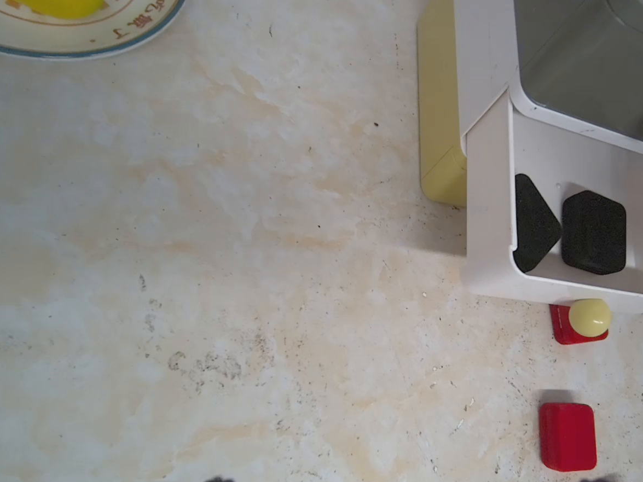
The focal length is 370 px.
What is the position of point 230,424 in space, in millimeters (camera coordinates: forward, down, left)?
(267, 123, 63)

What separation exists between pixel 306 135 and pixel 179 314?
17.2 cm

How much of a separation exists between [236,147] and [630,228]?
0.354 meters

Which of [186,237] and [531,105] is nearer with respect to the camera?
[531,105]

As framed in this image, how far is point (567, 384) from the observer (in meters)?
0.330

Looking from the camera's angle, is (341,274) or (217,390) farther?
(341,274)

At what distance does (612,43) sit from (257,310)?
27.2 centimetres

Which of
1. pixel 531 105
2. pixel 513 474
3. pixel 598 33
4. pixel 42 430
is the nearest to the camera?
pixel 598 33

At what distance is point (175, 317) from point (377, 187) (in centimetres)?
19.3

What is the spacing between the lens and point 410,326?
1.028ft

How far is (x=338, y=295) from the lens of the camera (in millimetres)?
309

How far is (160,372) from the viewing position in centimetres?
26.9

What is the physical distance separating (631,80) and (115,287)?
0.346m

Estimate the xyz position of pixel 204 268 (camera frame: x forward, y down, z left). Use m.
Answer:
(0.294, 0.022, 0.083)

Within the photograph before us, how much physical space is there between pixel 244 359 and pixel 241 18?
0.272 m

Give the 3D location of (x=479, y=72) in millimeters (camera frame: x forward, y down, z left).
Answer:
(280, -122, -124)

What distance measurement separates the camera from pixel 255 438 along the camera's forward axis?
26.7cm

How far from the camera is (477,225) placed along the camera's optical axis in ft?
0.803

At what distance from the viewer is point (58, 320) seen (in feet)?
0.879

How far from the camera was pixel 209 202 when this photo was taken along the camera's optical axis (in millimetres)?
308

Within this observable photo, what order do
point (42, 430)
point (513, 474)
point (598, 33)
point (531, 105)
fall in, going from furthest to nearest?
1. point (513, 474)
2. point (42, 430)
3. point (531, 105)
4. point (598, 33)

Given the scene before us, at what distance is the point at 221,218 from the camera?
0.307 m

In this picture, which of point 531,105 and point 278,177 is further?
point 278,177
